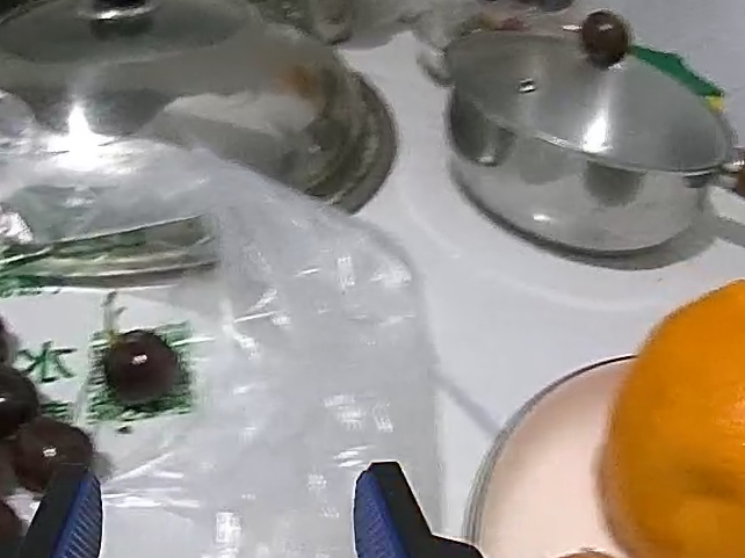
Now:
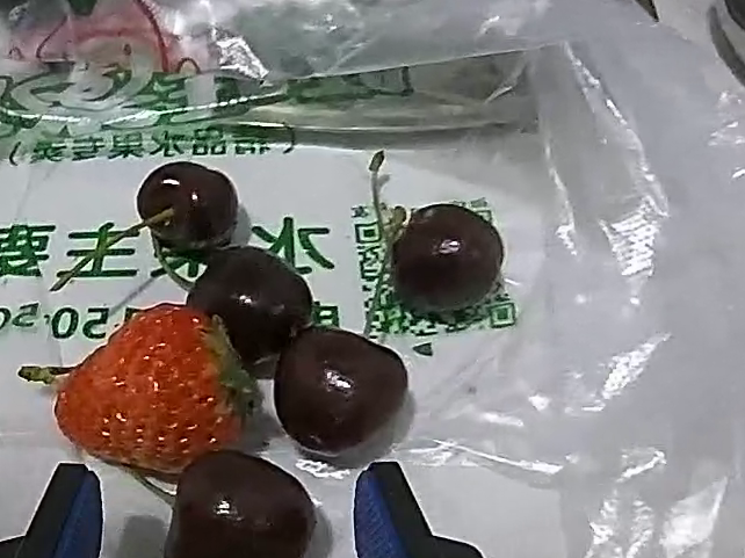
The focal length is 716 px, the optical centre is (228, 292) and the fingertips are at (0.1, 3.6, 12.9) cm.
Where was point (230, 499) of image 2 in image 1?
out of view
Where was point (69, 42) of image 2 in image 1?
out of view
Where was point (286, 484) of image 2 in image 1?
[4, 509]
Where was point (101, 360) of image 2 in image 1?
out of view
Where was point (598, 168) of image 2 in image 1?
[249, 298]
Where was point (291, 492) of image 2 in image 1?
[8, 516]
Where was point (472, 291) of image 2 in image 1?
[157, 390]
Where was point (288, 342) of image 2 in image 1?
[19, 426]
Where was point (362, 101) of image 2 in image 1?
[106, 253]
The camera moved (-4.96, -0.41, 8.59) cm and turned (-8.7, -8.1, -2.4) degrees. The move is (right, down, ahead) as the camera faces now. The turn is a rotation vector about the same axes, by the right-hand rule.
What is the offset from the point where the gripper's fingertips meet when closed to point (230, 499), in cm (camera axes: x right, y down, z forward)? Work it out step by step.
In image 1: out of view, so can't triangulate
Estimated depth ≈ 12.2 cm
Right of the camera = (x − centre x) × depth ÷ focal length = (230 − 228) × 12.2 ÷ 716 = 0.0 cm
Down from the camera = (y − centre y) × depth ÷ focal length = (499 − 292) × 12.2 ÷ 716 = 3.5 cm
From the fingertips = (right, down, depth) − fingertips = (0.0, 3.5, 12.2) − (0.1, 3.6, 12.9) = (-0.1, -0.1, -0.7) cm
If I closed now, would that point be between the fingertips? yes
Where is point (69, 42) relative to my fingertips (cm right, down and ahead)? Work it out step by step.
In image 1: out of view, so can't triangulate
Estimated depth ≈ 22.5 cm
Right of the camera ≈ -5.3 cm
Down from the camera ≈ -8.4 cm
From the fingertips = (right, down, depth) − fingertips = (-5.3, -8.4, 22.5) − (0.1, 3.6, 12.9) = (-5.4, -12.0, 9.6) cm
If I closed now, would that point be between the fingertips? no
